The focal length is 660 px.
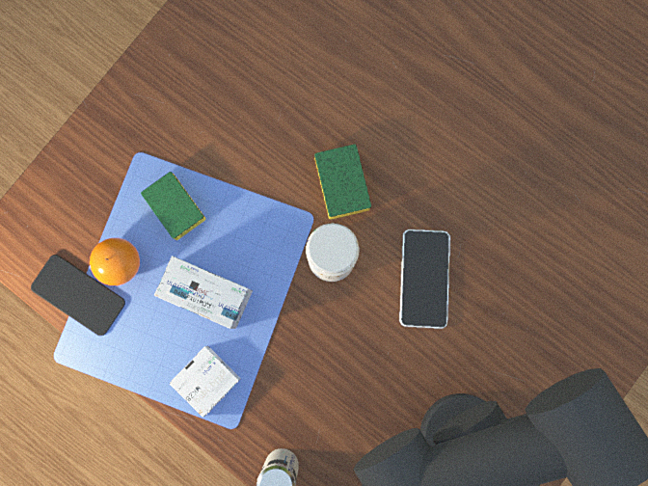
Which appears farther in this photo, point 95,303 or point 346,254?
point 95,303

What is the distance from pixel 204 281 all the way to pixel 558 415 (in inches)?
21.19

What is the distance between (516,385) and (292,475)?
389mm

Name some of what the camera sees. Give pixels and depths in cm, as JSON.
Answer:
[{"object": "phone", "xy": [424, 279], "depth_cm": 107.7}, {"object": "jar", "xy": [332, 252], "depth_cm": 93.8}, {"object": "box", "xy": [204, 381], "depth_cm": 103.5}]

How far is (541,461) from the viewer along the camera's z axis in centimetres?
75.0

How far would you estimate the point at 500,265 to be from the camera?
108.7 centimetres

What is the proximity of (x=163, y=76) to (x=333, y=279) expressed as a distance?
0.458m

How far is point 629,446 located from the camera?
0.715 m

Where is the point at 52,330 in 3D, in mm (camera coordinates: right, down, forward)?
(-694, 223, 1678)

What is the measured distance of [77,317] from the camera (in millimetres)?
1067

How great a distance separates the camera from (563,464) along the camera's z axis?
0.743 m

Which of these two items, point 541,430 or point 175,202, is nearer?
point 541,430

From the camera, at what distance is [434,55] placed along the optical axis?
1130 millimetres

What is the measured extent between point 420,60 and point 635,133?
37.5 centimetres

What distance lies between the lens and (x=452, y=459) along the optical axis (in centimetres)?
80.0

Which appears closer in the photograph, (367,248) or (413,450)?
(413,450)

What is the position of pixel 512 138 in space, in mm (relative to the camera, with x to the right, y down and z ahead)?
(313, -174, 1113)

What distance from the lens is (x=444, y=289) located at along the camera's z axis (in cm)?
107.4
